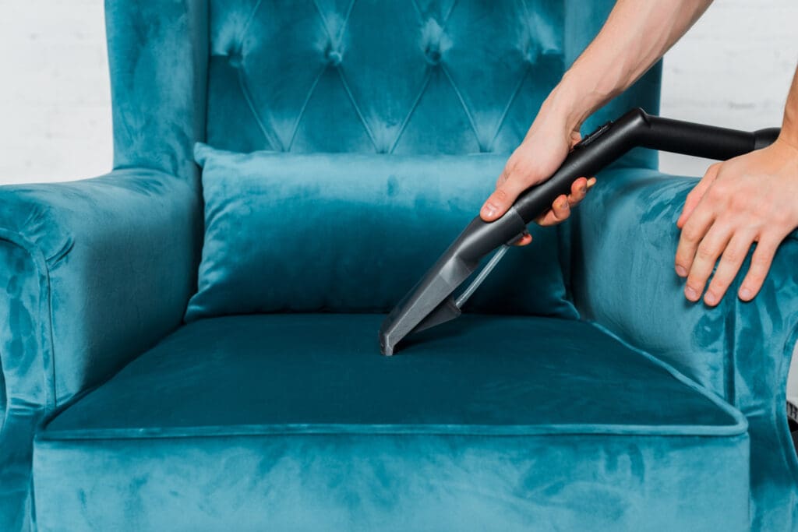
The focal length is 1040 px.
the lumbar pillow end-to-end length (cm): 41.3
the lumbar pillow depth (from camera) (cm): 121.8
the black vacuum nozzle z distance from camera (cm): 106.0
